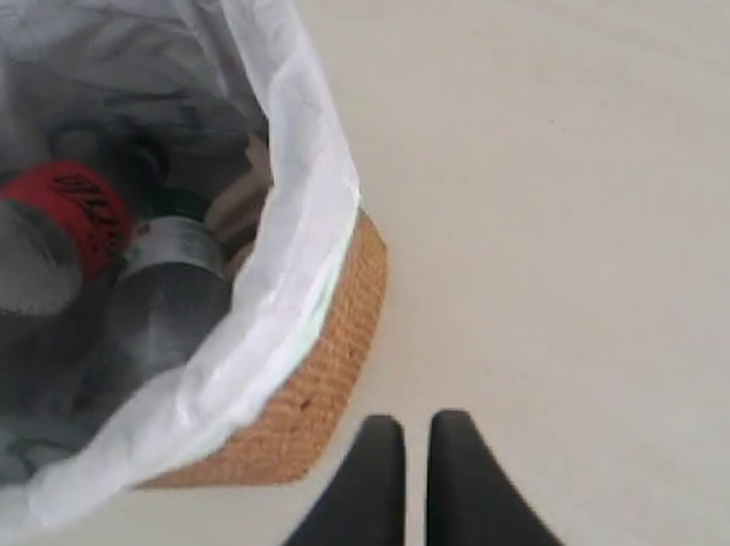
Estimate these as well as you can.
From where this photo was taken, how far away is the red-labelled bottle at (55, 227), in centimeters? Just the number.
35.9

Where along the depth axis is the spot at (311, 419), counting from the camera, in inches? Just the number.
15.6

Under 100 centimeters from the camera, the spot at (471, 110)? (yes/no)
Yes

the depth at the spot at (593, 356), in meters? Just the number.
0.457

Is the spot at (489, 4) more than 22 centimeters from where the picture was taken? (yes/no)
Yes

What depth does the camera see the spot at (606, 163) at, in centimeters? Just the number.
49.1

